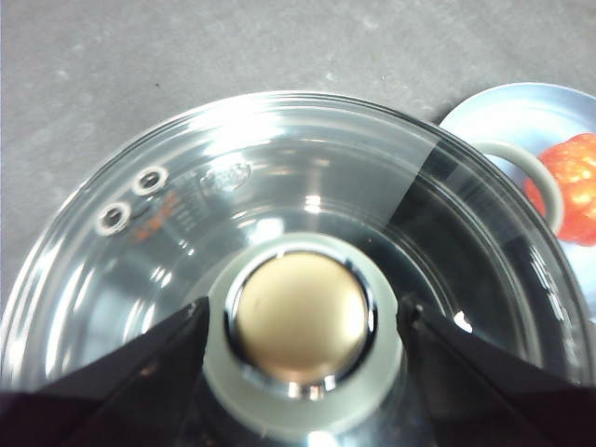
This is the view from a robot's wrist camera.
Give me the range from the camera to the knob located at (300, 312). Use mm. Number only. 126
So how far away from us is pixel (308, 218) in this picture (mm)? Number only. 246
what is distance between pixel (561, 295) and pixel (308, 218)
Use mm. Number only. 130
How far is pixel (515, 41) from me, looking through this camera (mm)? Number only. 413
What's the distance from my viewpoint to pixel (252, 303) (mm)? Number only. 128
